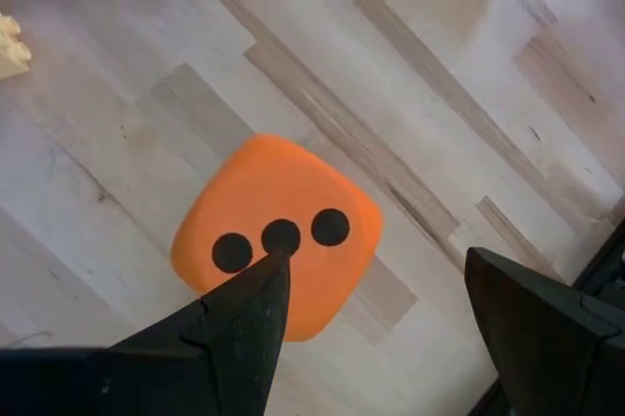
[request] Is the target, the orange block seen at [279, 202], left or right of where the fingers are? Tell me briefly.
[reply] From what I can see, left.
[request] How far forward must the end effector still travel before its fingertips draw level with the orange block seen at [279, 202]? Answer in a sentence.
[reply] That'd be 6.0 centimeters.
